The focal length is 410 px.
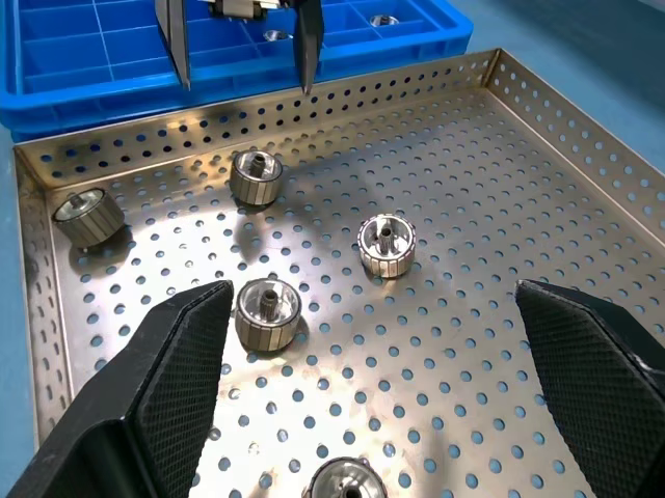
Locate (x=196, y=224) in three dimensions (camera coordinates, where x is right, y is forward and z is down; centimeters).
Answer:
(-8.6, 27.0, -1.7)

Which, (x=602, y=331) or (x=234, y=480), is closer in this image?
(x=602, y=331)

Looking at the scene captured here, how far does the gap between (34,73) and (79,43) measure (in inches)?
1.69

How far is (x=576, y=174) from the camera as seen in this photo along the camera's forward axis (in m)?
0.33

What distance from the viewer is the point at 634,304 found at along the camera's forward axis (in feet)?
0.85

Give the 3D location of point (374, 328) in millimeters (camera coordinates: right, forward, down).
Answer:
(27, 235, 45)

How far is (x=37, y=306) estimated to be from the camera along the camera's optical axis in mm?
197

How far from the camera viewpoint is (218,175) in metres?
0.30

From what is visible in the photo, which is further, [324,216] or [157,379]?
[324,216]

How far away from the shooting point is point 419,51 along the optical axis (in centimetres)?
33.9

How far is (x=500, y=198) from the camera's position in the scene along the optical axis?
1.008 ft

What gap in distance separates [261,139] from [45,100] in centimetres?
14.3

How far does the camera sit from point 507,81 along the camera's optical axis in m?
0.38

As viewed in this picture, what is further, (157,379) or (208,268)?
(208,268)

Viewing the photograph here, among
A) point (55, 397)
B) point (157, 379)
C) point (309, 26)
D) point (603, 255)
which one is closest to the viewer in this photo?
point (157, 379)

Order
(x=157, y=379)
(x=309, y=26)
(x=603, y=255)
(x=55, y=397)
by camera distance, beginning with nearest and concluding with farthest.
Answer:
(x=157, y=379), (x=55, y=397), (x=309, y=26), (x=603, y=255)

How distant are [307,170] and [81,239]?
156 millimetres

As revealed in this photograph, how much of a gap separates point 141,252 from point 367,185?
0.16 meters

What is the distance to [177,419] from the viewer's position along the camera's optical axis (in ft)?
0.23

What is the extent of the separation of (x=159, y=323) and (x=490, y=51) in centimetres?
39.9

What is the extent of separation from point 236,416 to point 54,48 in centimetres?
33.2

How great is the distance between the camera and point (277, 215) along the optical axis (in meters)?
0.28

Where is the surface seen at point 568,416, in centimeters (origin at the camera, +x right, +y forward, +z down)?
(4.8, 8.0, 3.3)
